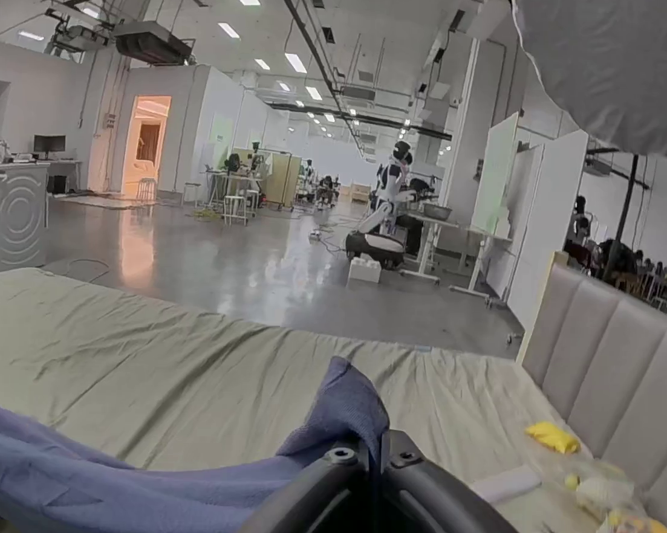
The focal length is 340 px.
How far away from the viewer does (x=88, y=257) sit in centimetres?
293.4

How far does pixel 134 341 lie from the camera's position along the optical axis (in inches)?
30.32

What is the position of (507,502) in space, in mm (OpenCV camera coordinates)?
(282, 396, 432)

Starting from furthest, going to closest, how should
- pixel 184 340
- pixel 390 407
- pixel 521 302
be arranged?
pixel 521 302, pixel 184 340, pixel 390 407

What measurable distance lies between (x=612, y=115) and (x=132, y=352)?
57.38 inches

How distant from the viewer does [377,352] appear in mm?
940

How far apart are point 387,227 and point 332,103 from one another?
4277 millimetres

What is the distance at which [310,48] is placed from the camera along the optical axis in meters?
5.819

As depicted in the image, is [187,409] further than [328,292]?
No

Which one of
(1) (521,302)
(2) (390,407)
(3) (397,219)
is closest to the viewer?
(2) (390,407)

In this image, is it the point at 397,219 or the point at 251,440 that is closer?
the point at 251,440

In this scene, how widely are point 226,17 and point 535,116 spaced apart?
6304 millimetres

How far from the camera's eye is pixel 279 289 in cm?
291.5

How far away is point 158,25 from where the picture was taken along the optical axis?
4850 millimetres

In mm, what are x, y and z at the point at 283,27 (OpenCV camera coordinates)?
(-1135, -4816, 5884)

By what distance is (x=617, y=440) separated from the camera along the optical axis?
45.9cm

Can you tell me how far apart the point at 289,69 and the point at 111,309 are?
7.560m

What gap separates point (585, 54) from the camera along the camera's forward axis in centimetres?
67.3

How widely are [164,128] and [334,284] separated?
549.3 centimetres

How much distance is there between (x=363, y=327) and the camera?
2383mm

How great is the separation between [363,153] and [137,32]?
506.7 cm

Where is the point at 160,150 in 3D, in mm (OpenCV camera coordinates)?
(-3588, -2396, 6329)
